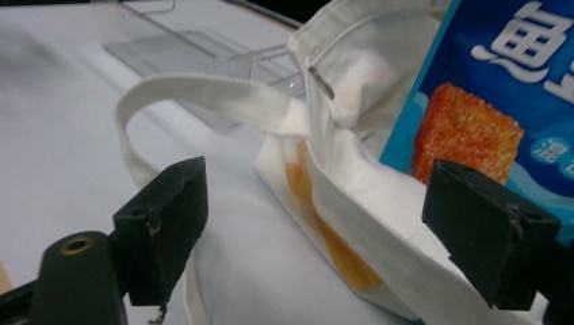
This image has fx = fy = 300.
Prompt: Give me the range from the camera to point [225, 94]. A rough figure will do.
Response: about 15 centimetres

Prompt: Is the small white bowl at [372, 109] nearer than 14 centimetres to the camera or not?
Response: The camera can't see the small white bowl from here.

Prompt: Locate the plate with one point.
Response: I can't answer that: there isn't a plate in the photo.

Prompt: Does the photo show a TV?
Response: no

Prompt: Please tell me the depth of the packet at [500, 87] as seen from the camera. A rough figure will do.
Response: about 18 centimetres

